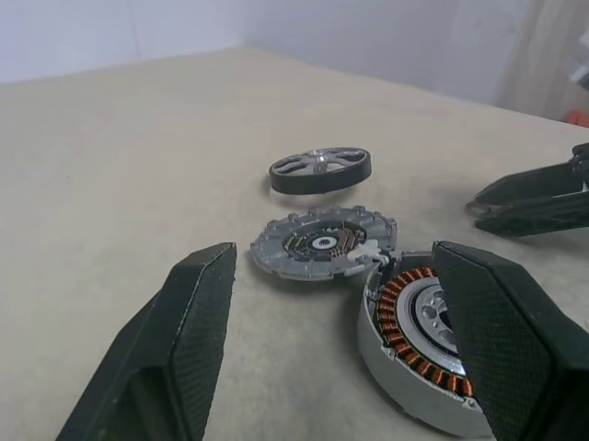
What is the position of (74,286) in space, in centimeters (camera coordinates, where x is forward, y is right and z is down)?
(19.8, -12.2, 3.5)

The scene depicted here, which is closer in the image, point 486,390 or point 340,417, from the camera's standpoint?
point 486,390

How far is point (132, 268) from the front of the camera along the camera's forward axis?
0.211 metres

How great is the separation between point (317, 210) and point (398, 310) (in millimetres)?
109

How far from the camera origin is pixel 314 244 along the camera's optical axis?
219 mm

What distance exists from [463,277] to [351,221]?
0.506ft

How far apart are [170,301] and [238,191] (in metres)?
0.227

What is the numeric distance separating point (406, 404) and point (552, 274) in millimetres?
142

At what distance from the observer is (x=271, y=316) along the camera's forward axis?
0.187 m

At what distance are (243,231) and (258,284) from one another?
53 mm

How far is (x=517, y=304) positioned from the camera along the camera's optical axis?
6.6 centimetres

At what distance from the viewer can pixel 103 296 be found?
0.631 ft

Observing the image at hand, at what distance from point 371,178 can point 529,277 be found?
0.251m

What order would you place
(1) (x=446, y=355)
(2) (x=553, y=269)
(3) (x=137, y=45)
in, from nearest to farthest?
(1) (x=446, y=355), (2) (x=553, y=269), (3) (x=137, y=45)

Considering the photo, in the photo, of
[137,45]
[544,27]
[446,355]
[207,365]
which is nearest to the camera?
[207,365]

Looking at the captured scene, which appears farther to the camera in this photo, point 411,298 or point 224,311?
point 411,298

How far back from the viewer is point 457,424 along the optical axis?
132 millimetres

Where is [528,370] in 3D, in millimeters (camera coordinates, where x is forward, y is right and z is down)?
(62, 40, 25)

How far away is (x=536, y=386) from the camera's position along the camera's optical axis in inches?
2.38

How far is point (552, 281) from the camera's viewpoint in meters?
0.213

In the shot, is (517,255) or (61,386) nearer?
(61,386)

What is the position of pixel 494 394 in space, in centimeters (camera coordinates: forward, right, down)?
(7.2, 3.9, 3.4)

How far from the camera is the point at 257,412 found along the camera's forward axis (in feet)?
0.479
